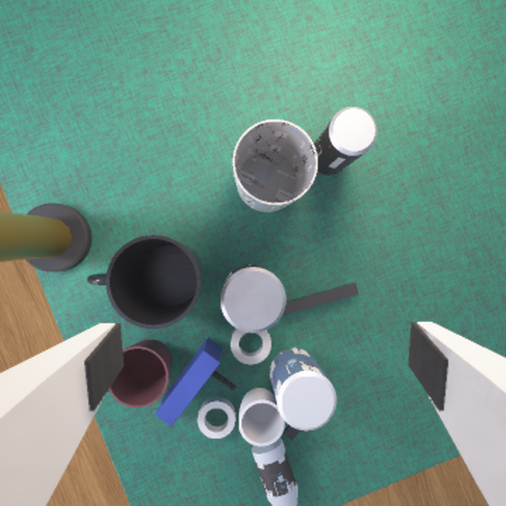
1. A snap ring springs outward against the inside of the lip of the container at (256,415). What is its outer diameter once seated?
50 millimetres
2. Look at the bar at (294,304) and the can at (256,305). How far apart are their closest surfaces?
8 millimetres
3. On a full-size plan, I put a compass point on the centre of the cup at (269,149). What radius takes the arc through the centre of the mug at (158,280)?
181 millimetres
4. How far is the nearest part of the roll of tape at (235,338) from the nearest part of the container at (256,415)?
36 millimetres
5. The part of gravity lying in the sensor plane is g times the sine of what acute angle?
2°
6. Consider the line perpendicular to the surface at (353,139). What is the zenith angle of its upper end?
0°
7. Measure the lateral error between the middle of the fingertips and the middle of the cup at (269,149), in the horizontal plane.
128 millimetres
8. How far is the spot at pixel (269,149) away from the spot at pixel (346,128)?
141 millimetres
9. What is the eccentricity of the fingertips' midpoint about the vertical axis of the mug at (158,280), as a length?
98 millimetres
